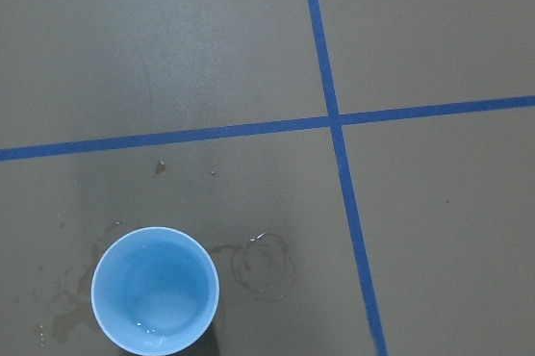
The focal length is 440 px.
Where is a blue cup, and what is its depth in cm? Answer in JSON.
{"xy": [155, 279], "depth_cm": 34.3}
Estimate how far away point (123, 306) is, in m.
0.319
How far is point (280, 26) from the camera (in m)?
0.407
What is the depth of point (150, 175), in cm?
37.1
